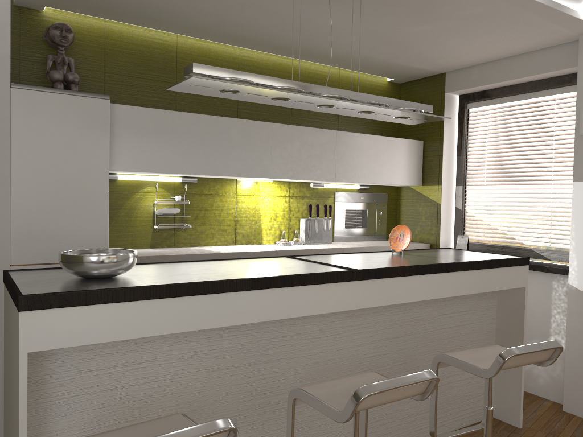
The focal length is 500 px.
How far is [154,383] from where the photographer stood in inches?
84.7

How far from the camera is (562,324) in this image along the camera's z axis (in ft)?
12.3

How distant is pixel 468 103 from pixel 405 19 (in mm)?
1621

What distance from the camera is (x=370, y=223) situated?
4935 millimetres

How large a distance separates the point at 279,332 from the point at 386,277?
0.61m

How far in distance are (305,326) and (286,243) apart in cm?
168

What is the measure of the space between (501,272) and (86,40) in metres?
3.13

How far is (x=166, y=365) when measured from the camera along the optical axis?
7.15ft

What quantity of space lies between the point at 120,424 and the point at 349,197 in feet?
10.3

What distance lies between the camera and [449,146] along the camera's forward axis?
15.4 ft

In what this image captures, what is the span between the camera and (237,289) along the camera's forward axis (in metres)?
2.11

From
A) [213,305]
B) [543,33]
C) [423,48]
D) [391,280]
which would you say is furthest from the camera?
[423,48]

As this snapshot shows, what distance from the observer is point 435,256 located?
324 cm

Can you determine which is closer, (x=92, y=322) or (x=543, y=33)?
(x=92, y=322)

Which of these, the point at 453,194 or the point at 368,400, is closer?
the point at 368,400

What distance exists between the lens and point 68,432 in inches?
77.5

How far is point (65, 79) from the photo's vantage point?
3.15m

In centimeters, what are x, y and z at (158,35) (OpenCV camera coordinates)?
(-98, -135, 371)

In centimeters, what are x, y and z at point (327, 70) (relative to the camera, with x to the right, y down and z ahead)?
(33, -134, 458)

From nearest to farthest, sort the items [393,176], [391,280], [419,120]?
1. [391,280]
2. [419,120]
3. [393,176]

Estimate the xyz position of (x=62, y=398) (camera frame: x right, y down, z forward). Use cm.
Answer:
(-89, 70, 195)

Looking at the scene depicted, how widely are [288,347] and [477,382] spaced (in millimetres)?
1599

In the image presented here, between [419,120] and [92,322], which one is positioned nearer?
[92,322]
